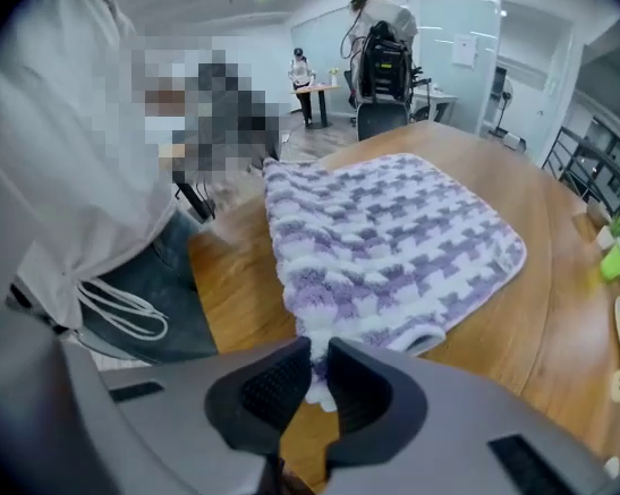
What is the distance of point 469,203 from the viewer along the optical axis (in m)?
0.227

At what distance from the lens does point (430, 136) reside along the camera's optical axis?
43.3cm

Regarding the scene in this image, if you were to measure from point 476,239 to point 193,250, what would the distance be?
504mm

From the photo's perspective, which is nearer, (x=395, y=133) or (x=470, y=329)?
(x=470, y=329)

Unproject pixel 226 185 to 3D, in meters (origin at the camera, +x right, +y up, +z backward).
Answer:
(-1.152, 0.853, -2.172)

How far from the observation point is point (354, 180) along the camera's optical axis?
0.339 metres

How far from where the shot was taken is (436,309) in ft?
0.530

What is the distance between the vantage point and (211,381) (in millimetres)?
49

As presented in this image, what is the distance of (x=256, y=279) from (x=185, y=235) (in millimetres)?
387

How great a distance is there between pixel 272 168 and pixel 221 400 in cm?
28.6

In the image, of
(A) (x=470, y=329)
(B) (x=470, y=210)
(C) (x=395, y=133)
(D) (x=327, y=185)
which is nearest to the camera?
(A) (x=470, y=329)

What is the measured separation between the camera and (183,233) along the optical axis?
0.458 m

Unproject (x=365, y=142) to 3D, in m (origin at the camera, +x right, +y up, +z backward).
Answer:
(0.161, 0.317, -0.449)

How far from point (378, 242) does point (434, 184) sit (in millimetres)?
196

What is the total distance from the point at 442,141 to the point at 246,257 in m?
0.648

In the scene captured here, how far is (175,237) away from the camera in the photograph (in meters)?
0.431

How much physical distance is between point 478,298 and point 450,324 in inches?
2.16

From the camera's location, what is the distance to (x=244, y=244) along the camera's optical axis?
0.287 m

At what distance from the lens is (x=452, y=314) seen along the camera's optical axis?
15.4 centimetres

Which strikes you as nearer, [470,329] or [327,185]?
[470,329]

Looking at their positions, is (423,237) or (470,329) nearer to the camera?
(470,329)

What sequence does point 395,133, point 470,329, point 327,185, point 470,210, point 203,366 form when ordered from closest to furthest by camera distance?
point 203,366
point 470,329
point 470,210
point 327,185
point 395,133

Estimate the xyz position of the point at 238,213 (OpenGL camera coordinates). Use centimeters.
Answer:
(-15.4, 7.4, -35.5)
